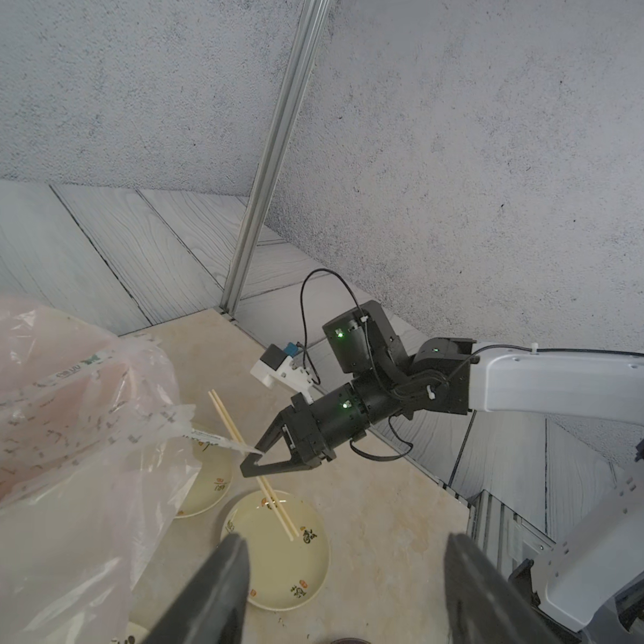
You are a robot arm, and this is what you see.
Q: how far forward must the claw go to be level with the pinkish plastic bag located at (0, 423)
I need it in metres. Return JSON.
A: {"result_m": 0.15}
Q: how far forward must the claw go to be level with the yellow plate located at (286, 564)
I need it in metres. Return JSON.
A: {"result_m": 0.24}
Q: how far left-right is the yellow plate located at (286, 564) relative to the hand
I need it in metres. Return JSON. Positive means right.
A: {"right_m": -0.07}
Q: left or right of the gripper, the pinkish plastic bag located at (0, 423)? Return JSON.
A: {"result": "left"}
